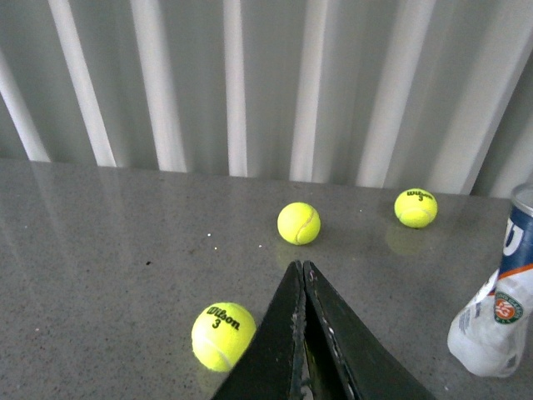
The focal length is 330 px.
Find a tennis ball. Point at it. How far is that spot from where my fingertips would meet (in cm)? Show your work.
Where the fingertips would meet: at (295, 275), depth ≈ 10.2 cm
Tennis ball: at (222, 332), depth ≈ 32.1 cm
Forward = object depth - fingertip depth = 32.1 - 10.2 = 21.9 cm
Right of the fingertips ≈ -5.1 cm
Down from the fingertips ≈ 10.3 cm
Straight-line distance = √(forward² + right² + down²) = √(21.9² + (-5.1)² + 10.3²) = 24.7 cm
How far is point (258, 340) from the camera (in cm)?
6.7
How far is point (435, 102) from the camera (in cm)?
61.7
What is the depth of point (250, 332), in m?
0.332
